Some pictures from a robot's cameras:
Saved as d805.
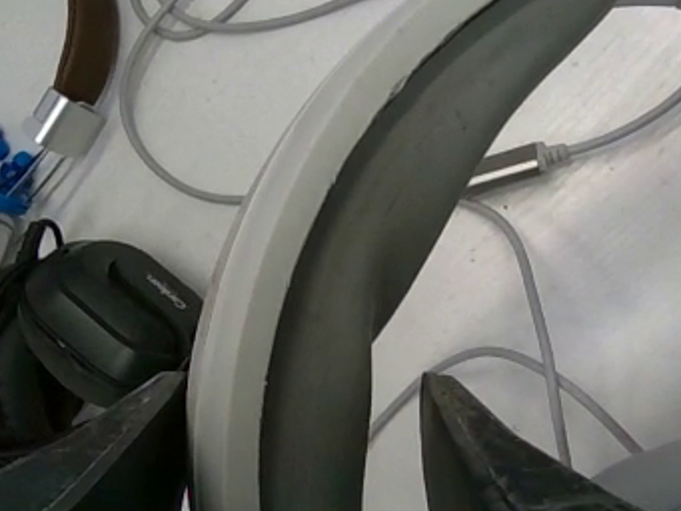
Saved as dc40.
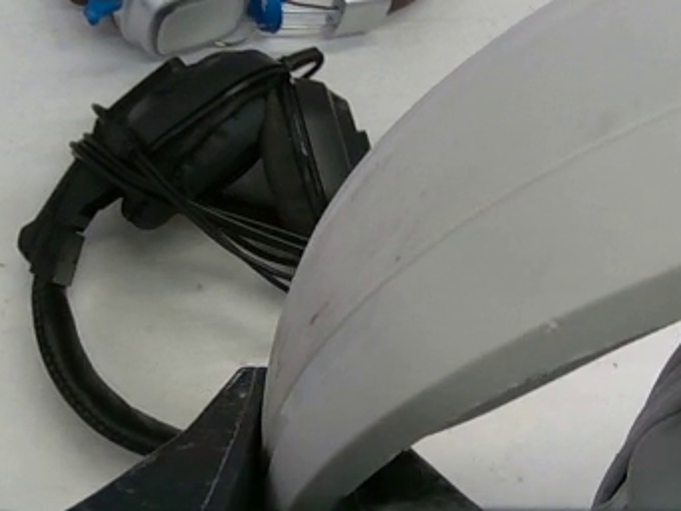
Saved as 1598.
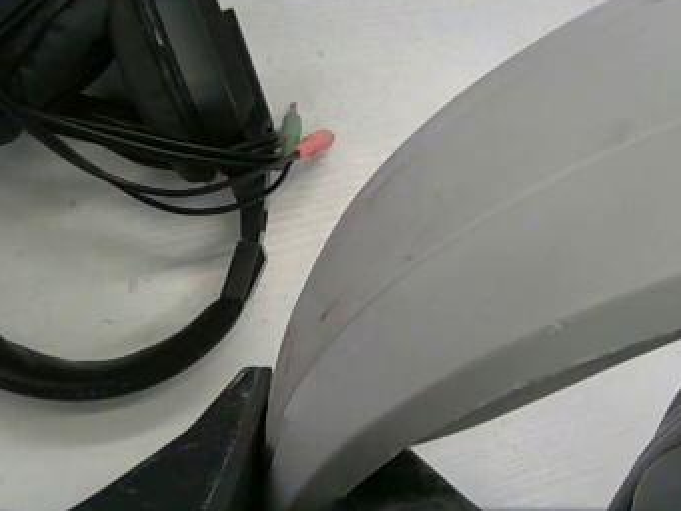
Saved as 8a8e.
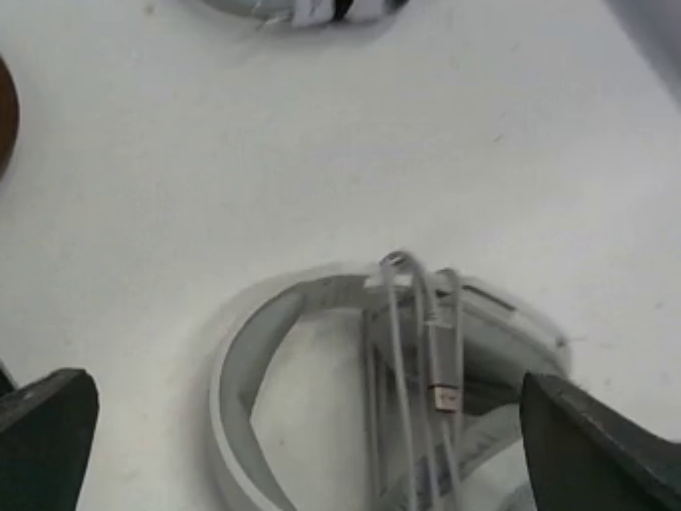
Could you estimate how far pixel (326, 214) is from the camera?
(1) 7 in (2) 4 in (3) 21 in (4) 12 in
(3)
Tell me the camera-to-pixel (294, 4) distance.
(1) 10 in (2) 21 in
(2)
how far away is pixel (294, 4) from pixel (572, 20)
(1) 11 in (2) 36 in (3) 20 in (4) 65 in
(1)
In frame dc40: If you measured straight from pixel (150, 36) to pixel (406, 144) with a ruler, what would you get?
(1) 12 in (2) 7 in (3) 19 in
(1)
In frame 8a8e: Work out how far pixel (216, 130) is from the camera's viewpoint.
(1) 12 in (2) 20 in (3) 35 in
(2)
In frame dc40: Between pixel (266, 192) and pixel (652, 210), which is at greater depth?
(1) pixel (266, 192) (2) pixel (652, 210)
(1)
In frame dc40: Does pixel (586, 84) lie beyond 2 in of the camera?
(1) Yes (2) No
(1)
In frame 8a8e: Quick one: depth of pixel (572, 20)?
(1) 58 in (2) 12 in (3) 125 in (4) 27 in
(4)
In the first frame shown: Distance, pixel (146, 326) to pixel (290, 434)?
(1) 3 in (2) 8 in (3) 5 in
(2)
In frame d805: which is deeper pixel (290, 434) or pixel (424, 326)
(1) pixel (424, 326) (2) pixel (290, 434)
(1)
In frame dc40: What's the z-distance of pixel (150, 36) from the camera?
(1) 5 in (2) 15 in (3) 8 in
(2)
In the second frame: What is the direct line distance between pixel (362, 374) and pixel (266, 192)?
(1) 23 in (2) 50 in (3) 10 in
(3)
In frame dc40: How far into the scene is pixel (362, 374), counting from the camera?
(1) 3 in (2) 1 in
(1)
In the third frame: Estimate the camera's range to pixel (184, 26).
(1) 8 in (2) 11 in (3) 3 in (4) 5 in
(2)
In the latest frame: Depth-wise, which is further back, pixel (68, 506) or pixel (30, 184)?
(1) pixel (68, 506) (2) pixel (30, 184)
(2)
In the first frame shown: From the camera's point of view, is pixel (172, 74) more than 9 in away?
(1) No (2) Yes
(2)
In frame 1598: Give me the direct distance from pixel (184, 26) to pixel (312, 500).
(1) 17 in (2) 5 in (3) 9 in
(3)
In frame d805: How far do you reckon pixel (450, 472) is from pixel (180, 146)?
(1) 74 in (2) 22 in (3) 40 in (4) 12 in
(4)
